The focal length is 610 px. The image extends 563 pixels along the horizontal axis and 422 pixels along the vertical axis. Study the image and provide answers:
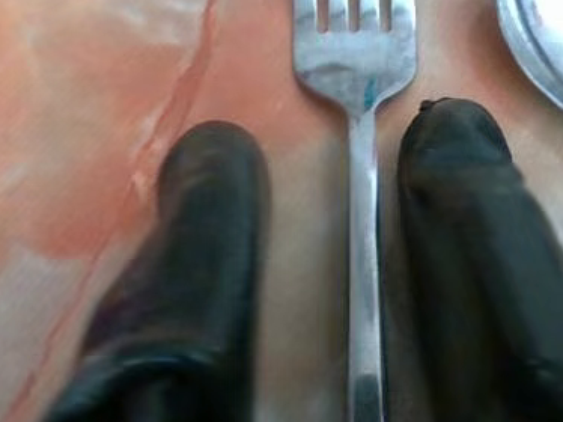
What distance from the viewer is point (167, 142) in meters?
0.109

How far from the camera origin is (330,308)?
0.295 ft

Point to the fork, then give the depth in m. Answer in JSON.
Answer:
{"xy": [354, 71], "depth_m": 0.110}

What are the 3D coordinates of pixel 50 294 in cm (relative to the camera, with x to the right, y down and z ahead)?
(-3.6, 1.3, 9.7)

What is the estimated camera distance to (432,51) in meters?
0.109

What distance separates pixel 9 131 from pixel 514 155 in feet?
0.290

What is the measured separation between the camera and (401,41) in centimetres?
11.1

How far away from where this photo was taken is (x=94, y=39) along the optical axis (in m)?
0.122

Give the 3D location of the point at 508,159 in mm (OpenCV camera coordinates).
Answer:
(35, -8, 94)

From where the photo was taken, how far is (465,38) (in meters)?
0.110

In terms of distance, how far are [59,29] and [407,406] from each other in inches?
3.80

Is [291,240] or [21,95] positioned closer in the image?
[291,240]

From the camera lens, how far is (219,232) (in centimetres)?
8.2

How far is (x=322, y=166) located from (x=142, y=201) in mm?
31

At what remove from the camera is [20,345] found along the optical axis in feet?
0.308

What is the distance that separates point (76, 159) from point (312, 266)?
0.047 metres
